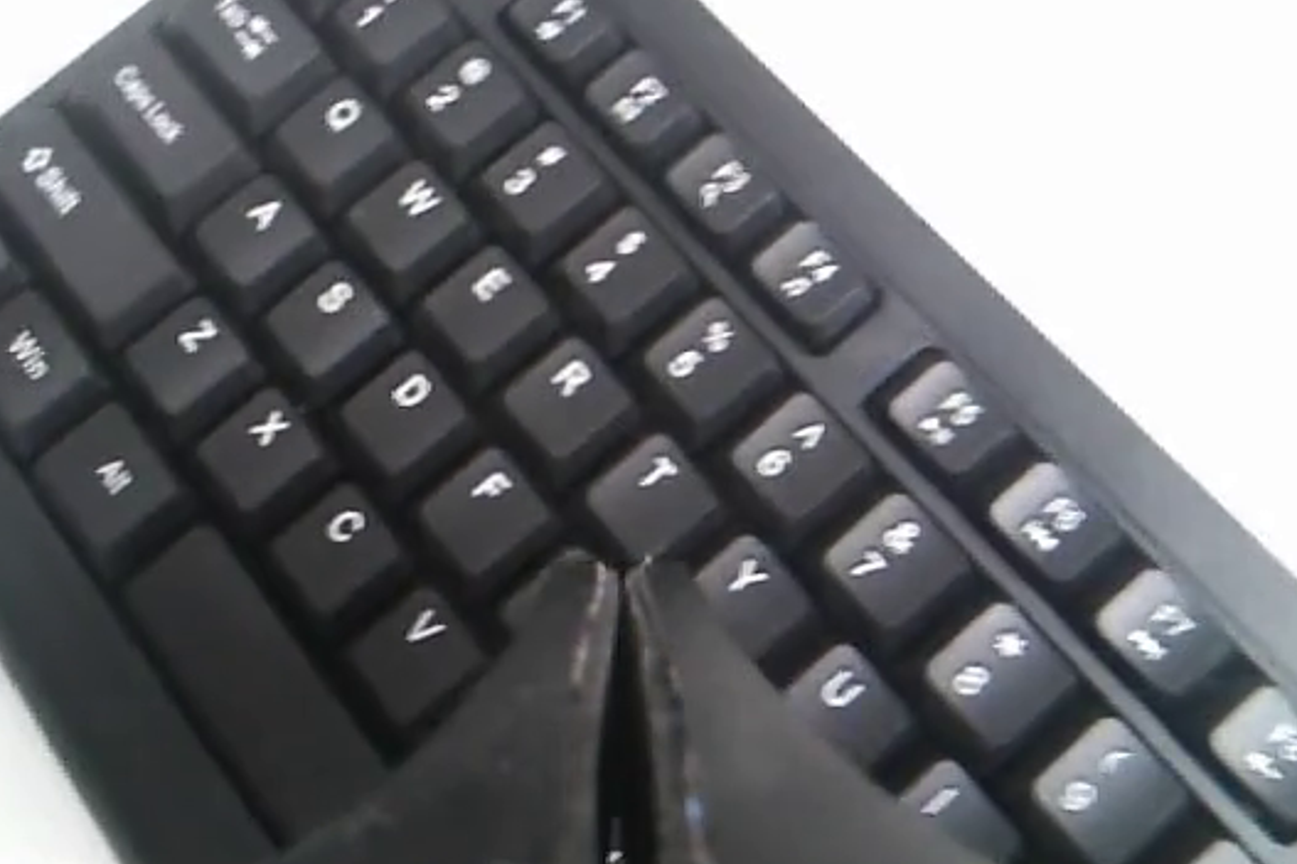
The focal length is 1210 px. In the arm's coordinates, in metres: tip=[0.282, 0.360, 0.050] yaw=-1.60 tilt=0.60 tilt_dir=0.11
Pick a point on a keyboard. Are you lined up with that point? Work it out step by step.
Keyboard: at (417, 264)
Where the gripper would land, going straight down: (636, 704)
Offset right in the image ≈ -0.034 m
Offset up in the image ≈ 0.062 m
Image right, in the arm's axes = (cos(yaw), sin(yaw)) = (cos(-1.60), sin(-1.60)) = (-0.029, -1.000)
Image up, in the arm's axes = (-sin(yaw), cos(yaw)) = (1.000, -0.029)
Move = offset right × image right + offset up × image up = -0.034 × (-0.029, -1.000) + 0.062 × (1.000, -0.029) = (0.063, 0.032) m
Goal = tip + move = (0.282, 0.360) + (0.063, 0.032) = (0.345, 0.392) m
Distance to move = √(0.063² + 0.032²) = 0.071 m
Lined up (within 0.02 m)? 0.071 ≥ 0.02, so no
